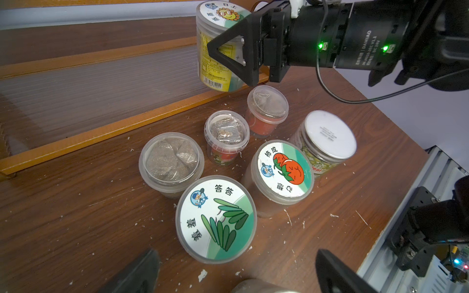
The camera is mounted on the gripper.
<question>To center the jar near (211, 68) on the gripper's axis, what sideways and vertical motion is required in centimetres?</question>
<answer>3.6 centimeters to the left, 8.7 centimeters up</answer>
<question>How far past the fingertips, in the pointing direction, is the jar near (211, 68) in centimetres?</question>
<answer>23.0 centimeters</answer>
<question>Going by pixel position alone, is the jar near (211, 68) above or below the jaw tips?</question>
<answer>above</answer>
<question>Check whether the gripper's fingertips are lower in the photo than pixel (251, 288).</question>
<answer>no</answer>
